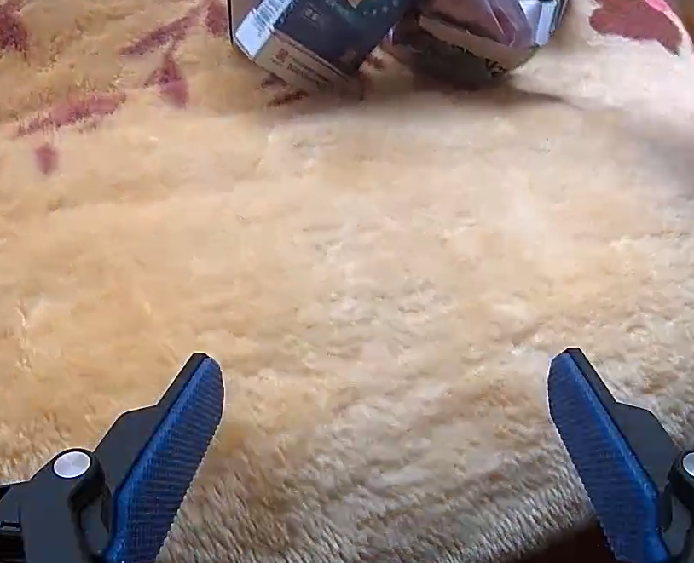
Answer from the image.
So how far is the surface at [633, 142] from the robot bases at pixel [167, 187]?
The camera can't see the robot bases from here.
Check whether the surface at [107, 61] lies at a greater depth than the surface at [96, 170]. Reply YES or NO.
YES
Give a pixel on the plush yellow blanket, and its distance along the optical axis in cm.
[300, 229], 16.8 cm
